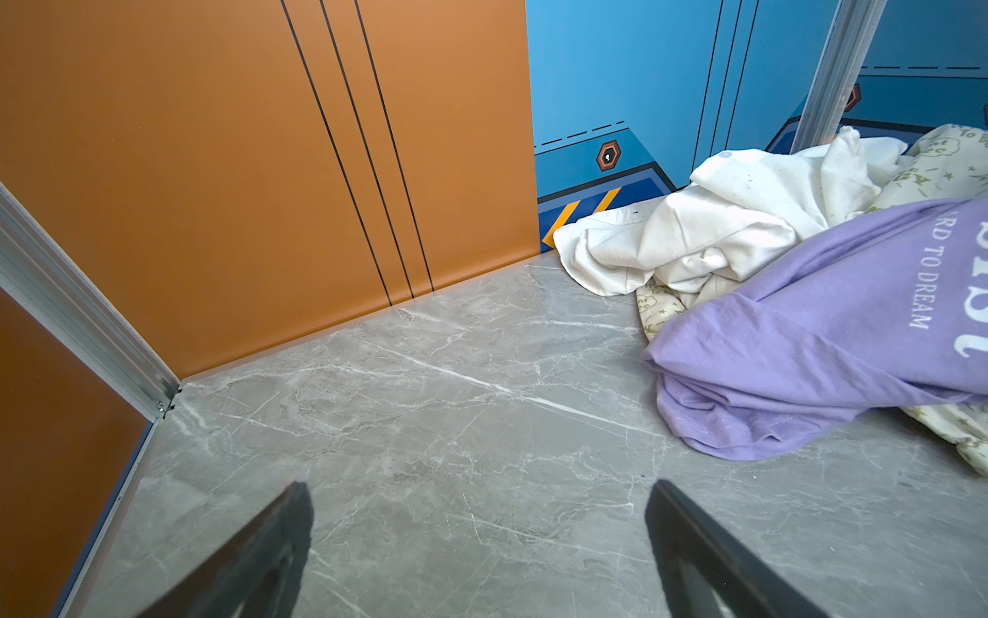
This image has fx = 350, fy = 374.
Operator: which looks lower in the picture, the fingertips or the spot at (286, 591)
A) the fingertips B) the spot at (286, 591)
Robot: B)
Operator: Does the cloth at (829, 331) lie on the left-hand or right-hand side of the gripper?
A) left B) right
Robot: B)
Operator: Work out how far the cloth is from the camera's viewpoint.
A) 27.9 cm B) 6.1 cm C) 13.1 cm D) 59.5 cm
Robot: A)
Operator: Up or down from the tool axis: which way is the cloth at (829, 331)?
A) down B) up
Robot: A)
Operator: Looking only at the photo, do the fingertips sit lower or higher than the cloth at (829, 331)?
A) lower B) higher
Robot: A)
